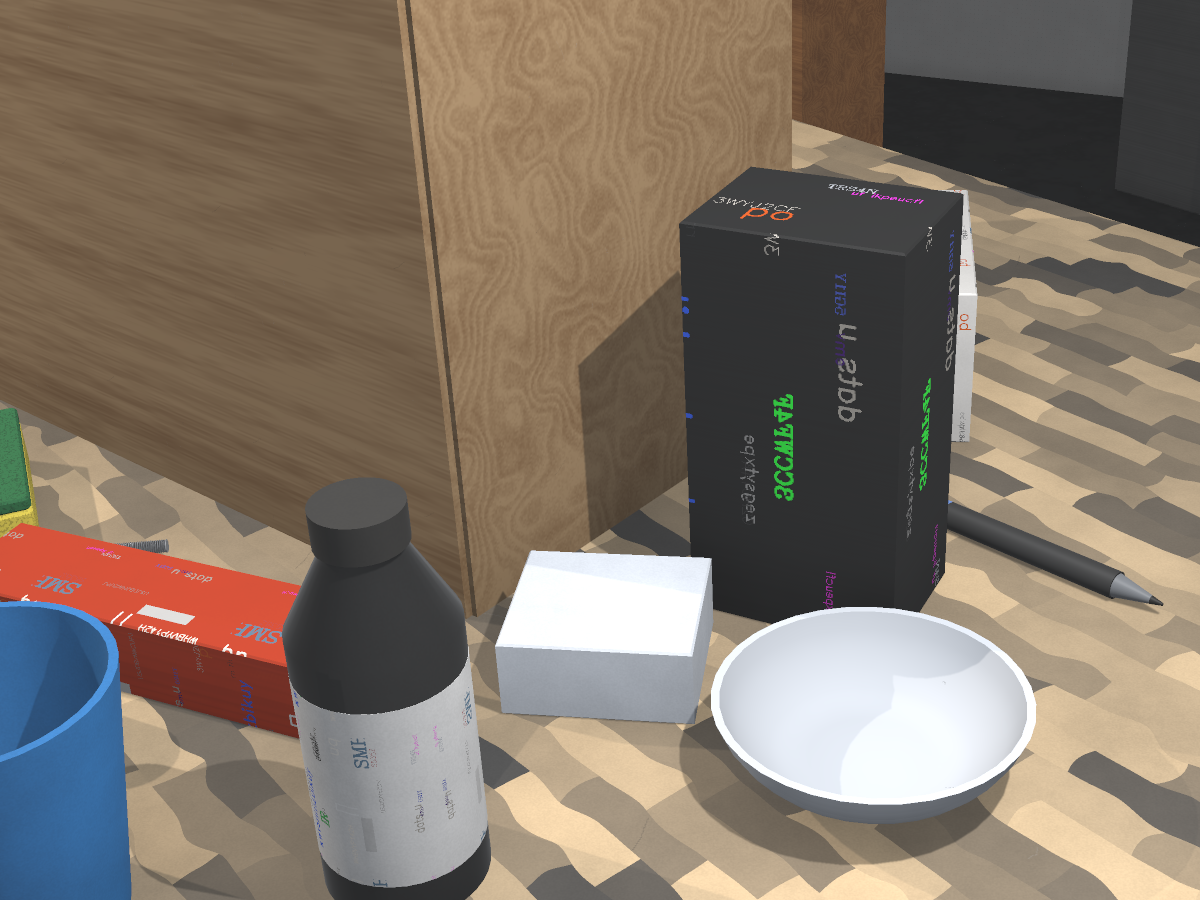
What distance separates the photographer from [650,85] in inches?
26.98

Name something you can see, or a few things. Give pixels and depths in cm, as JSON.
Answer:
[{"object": "box", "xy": [820, 390], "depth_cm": 61.8}]

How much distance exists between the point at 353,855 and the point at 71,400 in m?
0.389

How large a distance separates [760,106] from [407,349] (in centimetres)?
20.7

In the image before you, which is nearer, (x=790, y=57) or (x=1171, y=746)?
(x=1171, y=746)

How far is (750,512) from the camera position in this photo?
0.659 meters

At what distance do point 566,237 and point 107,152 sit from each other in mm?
210

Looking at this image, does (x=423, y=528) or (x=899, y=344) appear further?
(x=423, y=528)

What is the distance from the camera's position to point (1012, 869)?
55.3 cm

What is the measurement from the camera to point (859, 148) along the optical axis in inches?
45.80

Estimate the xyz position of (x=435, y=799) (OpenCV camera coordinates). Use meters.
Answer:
(-0.051, 0.108, 0.529)

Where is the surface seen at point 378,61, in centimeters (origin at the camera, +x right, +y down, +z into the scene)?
(-7.7, -13.4, 59.2)

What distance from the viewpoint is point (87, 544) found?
0.697 m

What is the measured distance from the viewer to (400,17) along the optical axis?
1.893 ft

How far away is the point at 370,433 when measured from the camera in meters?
0.686

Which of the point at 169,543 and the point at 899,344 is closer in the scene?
the point at 899,344

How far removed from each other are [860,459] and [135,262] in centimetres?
33.7

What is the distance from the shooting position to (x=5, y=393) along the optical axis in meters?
0.889
